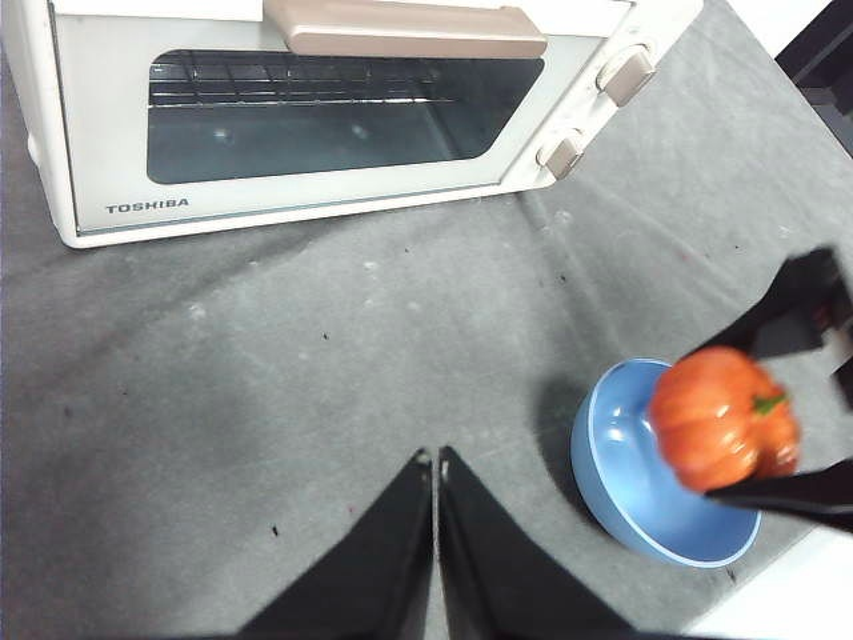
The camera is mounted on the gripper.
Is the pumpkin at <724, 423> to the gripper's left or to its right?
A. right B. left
A.
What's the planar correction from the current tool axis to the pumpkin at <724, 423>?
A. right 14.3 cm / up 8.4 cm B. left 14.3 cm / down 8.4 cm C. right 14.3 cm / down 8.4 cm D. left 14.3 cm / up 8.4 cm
C.
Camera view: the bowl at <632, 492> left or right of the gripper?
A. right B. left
A.
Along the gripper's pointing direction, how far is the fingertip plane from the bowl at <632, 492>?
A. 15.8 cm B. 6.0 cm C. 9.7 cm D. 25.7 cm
D.
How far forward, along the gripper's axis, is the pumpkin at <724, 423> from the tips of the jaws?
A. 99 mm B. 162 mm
B.
